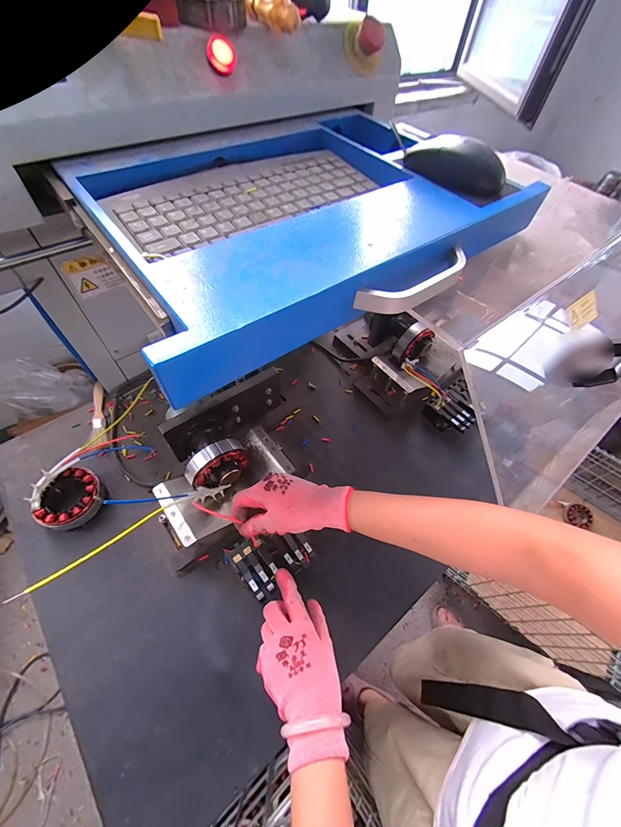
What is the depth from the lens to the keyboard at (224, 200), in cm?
35.5
